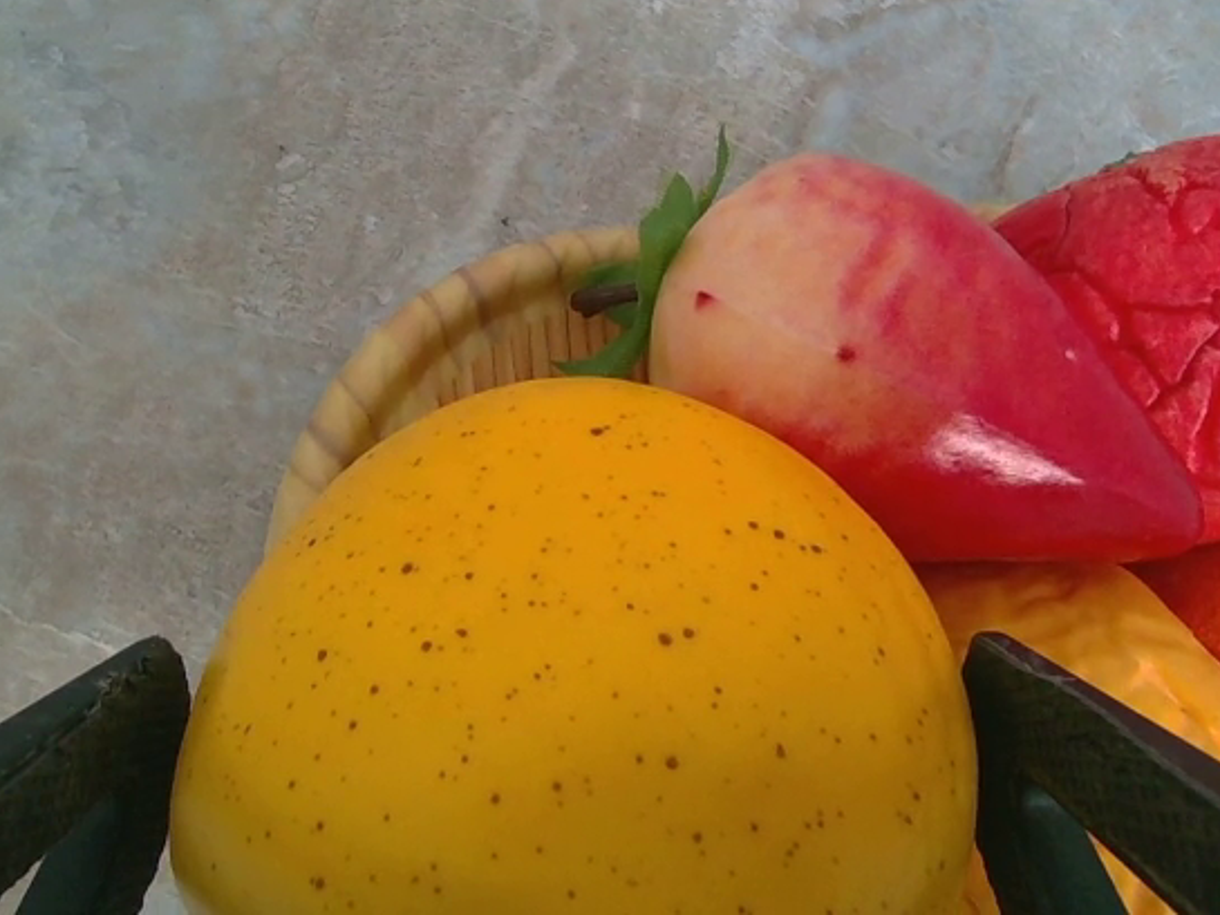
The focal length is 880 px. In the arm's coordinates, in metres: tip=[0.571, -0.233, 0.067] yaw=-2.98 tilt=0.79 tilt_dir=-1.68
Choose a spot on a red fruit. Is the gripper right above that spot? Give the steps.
Red fruit: pixel (1187, 289)
Where the gripper would land: (569, 683)
Gap right in the picture ~ 0.085 m
Gap up in the picture ~ 0.050 m
Picture right, in the arm's axes = (cos(yaw), sin(yaw)) = (cos(-2.98), sin(-2.98)) = (-0.987, -0.161)
Picture up, in the arm's axes = (-sin(yaw), cos(yaw)) = (0.161, -0.987)
Move = gap right * picture right + gap up * picture up = 0.085 * (-0.987, -0.161) + 0.050 * (0.161, -0.987) = (-0.076, -0.063) m
Goal = tip + move = (0.571, -0.233) + (-0.076, -0.063) = (0.495, -0.296) m
Length of the move = sqrt((-0.076)**2 + (-0.063)**2) = 0.099 m
Lined up (within 0.02 m)? 0.099 >= 0.02, so no
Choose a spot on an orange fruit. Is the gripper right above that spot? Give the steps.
Orange fruit: pixel (583, 647)
Where the gripper would land: (569, 683)
Gap right in the picture ~ -0.007 m
Gap up in the picture ~ 0.005 m
Picture right, in the arm's axes = (cos(yaw), sin(yaw)) = (cos(-2.98), sin(-2.98)) = (-0.987, -0.161)
Picture up, in the arm's axes = (-sin(yaw), cos(yaw)) = (0.161, -0.987)
Move = gap right * picture right + gap up * picture up = -0.007 * (-0.987, -0.161) + 0.005 * (0.161, -0.987) = (0.008, -0.004) m
Goal = tip + move = (0.571, -0.233) + (0.008, -0.004) = (0.579, -0.237) m
Length of the move = sqrt(0.008**2 + (-0.004)**2) = 0.009 m
Lined up (within 0.02 m)? 0.009 < 0.02, so yes
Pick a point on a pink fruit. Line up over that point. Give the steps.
Pink fruit: pixel (896, 379)
Where the gripper would land: (569, 683)
Gap right in the picture ~ 0.033 m
Gap up in the picture ~ 0.032 m
Picture right, in the arm's axes = (cos(yaw), sin(yaw)) = (cos(-2.98), sin(-2.98)) = (-0.987, -0.161)
Picture up, in the arm's axes = (-sin(yaw), cos(yaw)) = (0.161, -0.987)
Move = gap right * picture right + gap up * picture up = 0.033 * (-0.987, -0.161) + 0.032 * (0.161, -0.987) = (-0.027, -0.037) m
Goal = tip + move = (0.571, -0.233) + (-0.027, -0.037) = (0.544, -0.270) m
Length of the move = sqrt((-0.027)**2 + (-0.037)**2) = 0.046 m
Lined up before moving (within 0.02 m)? 0.046 >= 0.02, so no
